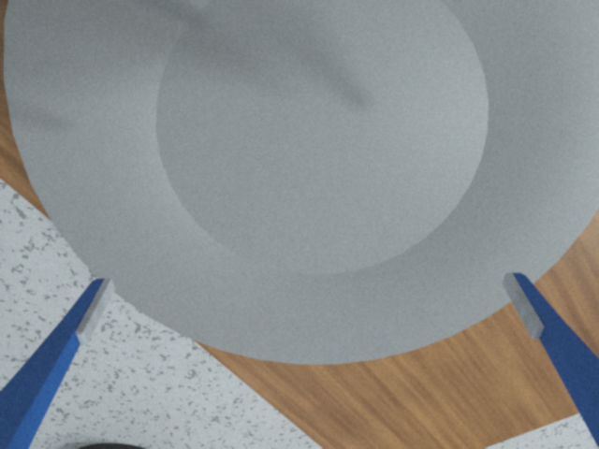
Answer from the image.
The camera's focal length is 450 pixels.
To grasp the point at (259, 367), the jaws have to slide left.
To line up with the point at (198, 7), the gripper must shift left.
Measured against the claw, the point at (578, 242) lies right.
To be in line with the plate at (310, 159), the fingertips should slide 2 mm right.
